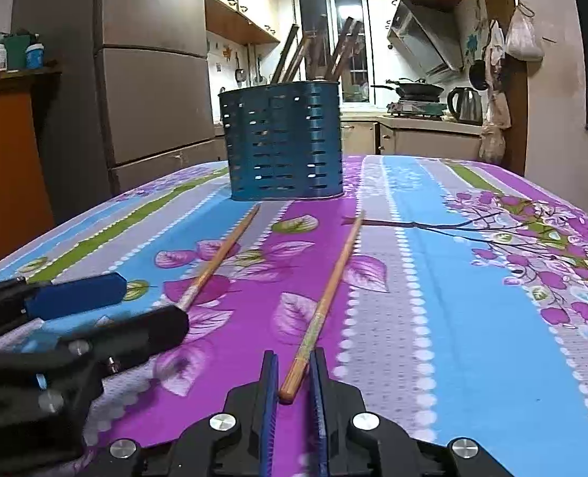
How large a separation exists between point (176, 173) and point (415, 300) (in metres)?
0.68

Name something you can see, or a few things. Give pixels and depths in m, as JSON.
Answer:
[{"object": "fridge", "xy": [150, 71], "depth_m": 0.852}, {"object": "table", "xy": [505, 310], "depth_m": 0.153}, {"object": "blue slotted utensil holder", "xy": [285, 142], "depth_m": 0.371}]

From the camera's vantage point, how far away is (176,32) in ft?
3.06

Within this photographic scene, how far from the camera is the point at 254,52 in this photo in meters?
3.11

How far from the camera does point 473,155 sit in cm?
142.7

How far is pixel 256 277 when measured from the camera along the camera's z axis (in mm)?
212

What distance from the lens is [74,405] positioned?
0.07 meters

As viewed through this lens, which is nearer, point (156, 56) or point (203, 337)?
point (203, 337)

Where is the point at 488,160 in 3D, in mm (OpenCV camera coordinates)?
(874, -374, 1265)

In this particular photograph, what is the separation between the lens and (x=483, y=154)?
129.9cm

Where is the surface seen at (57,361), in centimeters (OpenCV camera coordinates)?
(-7.0, 3.4, 7.3)

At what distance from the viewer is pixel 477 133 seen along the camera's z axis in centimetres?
138.6

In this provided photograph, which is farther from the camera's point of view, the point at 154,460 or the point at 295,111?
the point at 295,111

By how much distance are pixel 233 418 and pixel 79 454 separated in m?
0.05

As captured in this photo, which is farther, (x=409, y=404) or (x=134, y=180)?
(x=134, y=180)

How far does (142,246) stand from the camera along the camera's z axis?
0.29m

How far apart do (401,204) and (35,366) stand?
1.139 feet

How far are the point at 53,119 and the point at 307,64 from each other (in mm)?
3008
